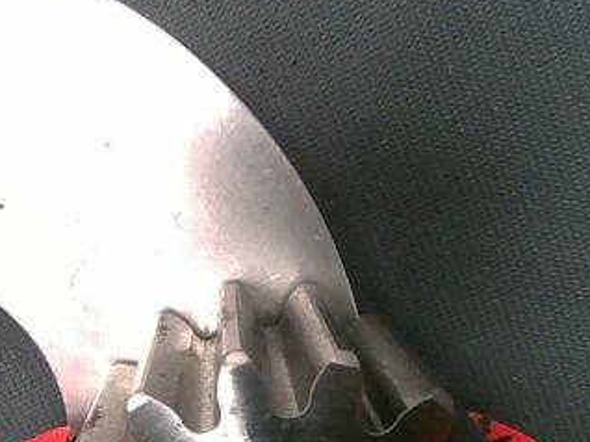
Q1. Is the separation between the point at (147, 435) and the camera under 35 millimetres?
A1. No.

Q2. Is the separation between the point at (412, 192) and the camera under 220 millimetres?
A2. Yes.

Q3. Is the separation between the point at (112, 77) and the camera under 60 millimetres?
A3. No.

